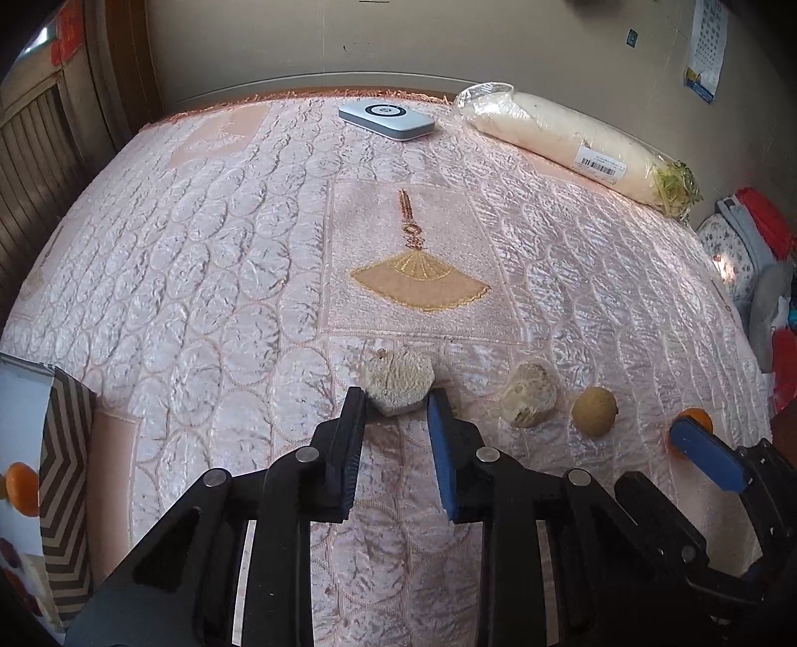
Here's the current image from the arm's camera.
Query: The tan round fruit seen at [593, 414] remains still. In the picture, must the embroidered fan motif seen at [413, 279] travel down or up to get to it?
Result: Down
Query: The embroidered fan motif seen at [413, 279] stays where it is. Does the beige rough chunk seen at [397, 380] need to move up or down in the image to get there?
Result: Up
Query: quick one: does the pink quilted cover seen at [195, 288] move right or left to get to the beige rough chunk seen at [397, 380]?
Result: Right
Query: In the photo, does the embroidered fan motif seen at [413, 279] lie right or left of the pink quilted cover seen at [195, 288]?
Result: Right
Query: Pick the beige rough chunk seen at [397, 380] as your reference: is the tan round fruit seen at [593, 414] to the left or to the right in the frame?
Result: Right
